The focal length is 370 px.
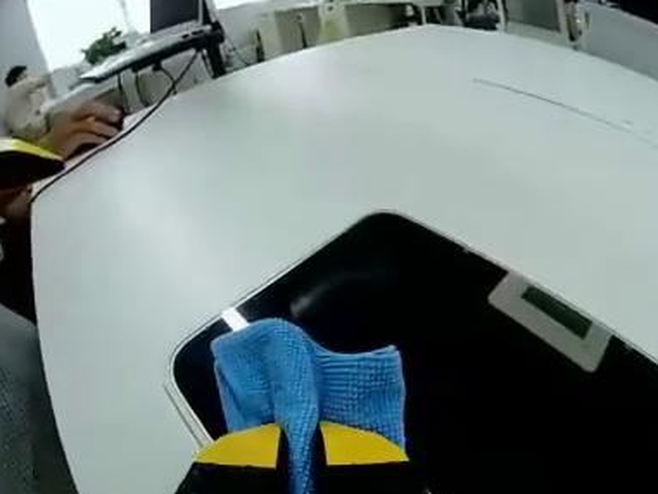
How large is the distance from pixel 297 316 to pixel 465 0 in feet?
14.558

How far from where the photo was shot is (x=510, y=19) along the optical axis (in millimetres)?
1664

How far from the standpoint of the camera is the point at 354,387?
0.118 m

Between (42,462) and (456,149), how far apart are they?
0.378 meters

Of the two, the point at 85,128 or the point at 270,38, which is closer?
the point at 85,128

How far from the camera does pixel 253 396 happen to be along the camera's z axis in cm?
12.3

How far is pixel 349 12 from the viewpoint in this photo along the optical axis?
3.323 meters

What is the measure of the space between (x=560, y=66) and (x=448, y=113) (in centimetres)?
44.6

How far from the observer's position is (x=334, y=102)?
421 mm

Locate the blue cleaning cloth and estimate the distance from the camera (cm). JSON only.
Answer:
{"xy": [304, 379], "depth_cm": 11.5}

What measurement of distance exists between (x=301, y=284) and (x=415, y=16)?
15.261ft

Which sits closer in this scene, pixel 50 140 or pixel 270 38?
pixel 50 140

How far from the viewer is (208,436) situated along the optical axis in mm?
126

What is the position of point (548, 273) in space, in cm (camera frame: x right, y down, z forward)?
(12.3, 1.3, 17.6)

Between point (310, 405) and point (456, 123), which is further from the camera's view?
point (456, 123)

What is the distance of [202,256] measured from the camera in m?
0.223

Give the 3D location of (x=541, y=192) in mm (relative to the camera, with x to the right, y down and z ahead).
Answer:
(157, -41, 233)

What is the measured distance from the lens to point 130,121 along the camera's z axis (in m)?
0.541
